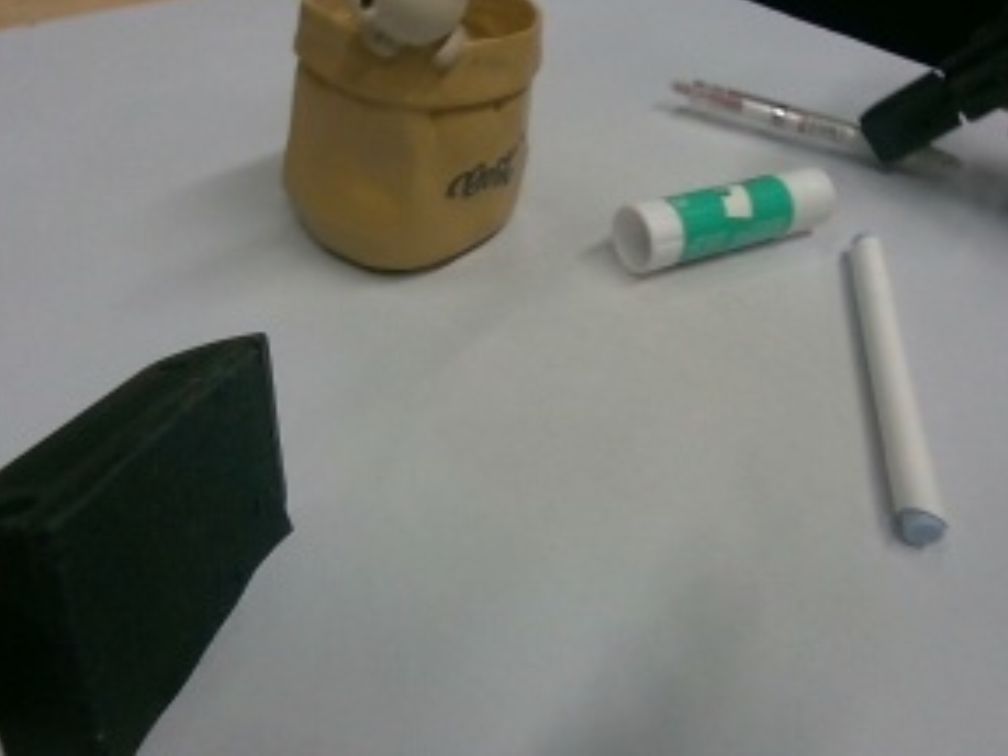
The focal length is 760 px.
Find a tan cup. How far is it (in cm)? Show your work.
Pixel: (407, 145)
Edges: (296, 109), (523, 130)
Size in pixels = √((523 - 296)² + (130 - 109)²) = 228 px
Actual size ≈ 7.1 cm
Distance = focal length × actual size / size in pixels = 760 × 7.1 / 228 = 23.7 cm
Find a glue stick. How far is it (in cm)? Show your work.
Pixel: (677, 229)
Edges: (716, 187), (732, 251)
Size in pixels = √((732 - 716)² + (251 - 187)²) = 66 px
Actual size ≈ 2.5 cm
Distance = focal length × actual size / size in pixels = 760 × 2.5 / 66 = 28.8 cm
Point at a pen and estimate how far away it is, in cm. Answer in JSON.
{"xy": [904, 439], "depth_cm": 22.4}
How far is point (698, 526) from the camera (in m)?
0.201
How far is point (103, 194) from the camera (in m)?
0.262
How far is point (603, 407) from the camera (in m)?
0.227
